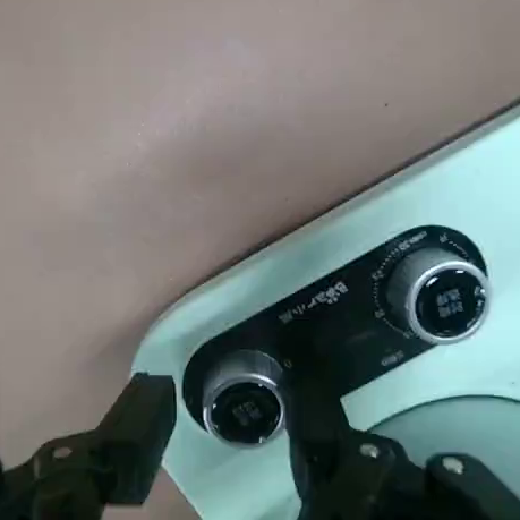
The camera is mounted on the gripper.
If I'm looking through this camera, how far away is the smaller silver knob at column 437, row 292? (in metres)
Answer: 0.16
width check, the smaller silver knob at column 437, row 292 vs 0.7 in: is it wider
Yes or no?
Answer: Yes
